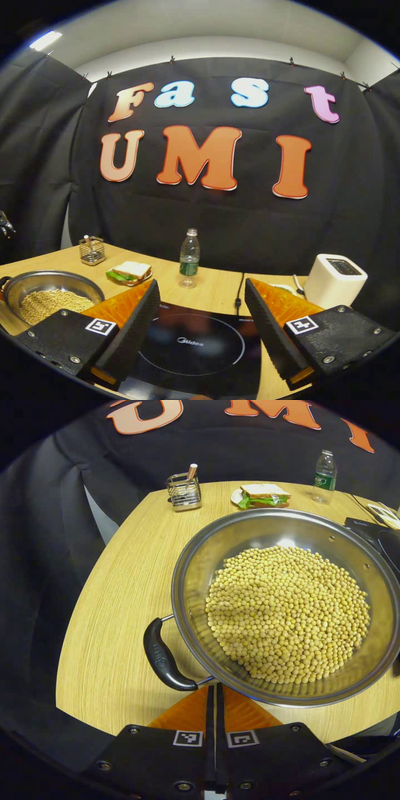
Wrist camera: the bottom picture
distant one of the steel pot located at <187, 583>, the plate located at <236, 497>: The plate
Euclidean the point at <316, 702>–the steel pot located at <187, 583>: 169 millimetres
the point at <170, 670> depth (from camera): 137 millimetres
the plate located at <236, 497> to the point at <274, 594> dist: 364 millimetres
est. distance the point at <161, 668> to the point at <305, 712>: 164 millimetres
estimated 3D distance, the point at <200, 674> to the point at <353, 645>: 188 millimetres
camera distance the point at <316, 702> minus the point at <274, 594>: -121 millimetres
